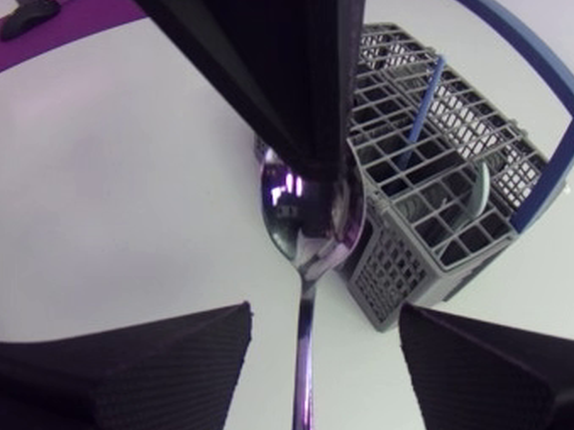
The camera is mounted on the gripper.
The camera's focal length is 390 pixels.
Q1. How do pixel (226,129) and pixel (244,249) compare, which is closer to the camera?
A1. Pixel (244,249).

Q2. Less than 63 centimetres between the lens and pixel (542,149)? True or false?
A2. True.

Q3. Depth of pixel (244,43) from the viewer?
A3. 6.5 centimetres.

